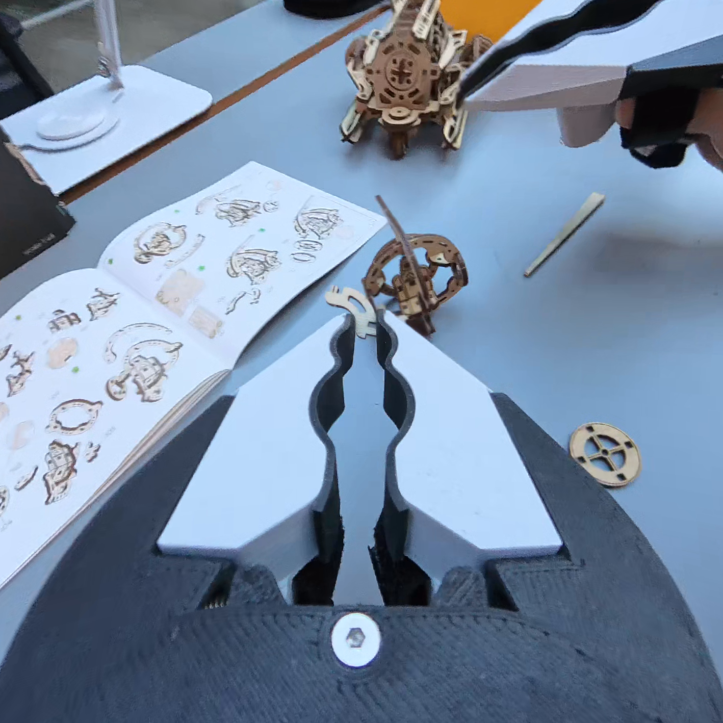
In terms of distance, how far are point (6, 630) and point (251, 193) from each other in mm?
284

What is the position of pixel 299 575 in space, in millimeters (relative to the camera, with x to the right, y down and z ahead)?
(-25, 88, 171)

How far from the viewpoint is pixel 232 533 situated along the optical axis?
67 millimetres

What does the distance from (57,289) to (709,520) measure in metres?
0.364

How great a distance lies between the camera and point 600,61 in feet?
0.530

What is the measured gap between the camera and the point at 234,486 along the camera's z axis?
0.247 ft

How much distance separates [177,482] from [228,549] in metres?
0.018

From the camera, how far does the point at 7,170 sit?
26.0 centimetres

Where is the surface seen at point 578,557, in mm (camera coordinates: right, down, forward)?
(33, 30, 63)

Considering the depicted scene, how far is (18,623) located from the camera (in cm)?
17.2

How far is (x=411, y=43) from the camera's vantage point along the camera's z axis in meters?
0.273

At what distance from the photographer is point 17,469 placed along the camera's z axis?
20.7cm

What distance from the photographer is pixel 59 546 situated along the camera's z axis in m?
0.187

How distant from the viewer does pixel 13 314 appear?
25.4 cm

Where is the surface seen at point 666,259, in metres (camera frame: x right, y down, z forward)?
(0.187, -0.063, 0.246)

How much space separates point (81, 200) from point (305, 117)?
0.202 m

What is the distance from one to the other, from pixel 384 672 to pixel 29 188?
350 mm

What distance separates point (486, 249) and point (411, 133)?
4.66 inches
